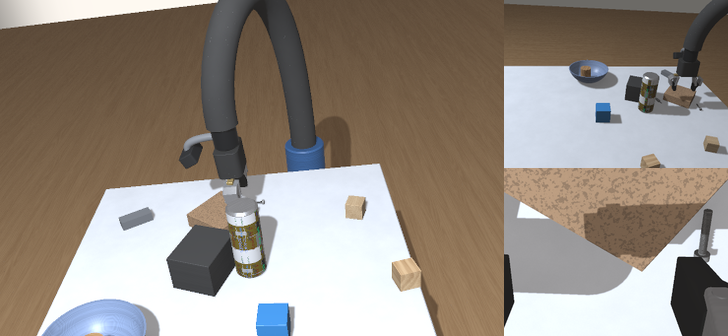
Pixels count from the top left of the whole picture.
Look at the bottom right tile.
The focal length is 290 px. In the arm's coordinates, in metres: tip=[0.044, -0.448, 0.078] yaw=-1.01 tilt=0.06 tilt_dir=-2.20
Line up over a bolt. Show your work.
Bolt: pixel (704, 236)
Where the gripper would land: (592, 232)
Offset right in the image ≈ 0.066 m
Offset up in the image ≈ -0.015 m
Image right, in the arm's axes = (cos(yaw), sin(yaw)) = (cos(-1.01), sin(-1.01)) = (0.532, -0.847)
Image up, in the arm's axes = (-sin(yaw), cos(yaw)) = (0.847, 0.532)
Move = offset right · image right + offset up · image up = 0.066 · (0.532, -0.847) + (-0.015) · (0.847, 0.532) = (0.022, -0.064) m
New position = tip + move = (0.044, -0.448) + (0.022, -0.064) = (0.066, -0.512) m
Length of the move = √(0.022² + (-0.064)²) = 0.068 m
Lined up before the move (within 0.02 m)? 0.068 ≥ 0.02, so no
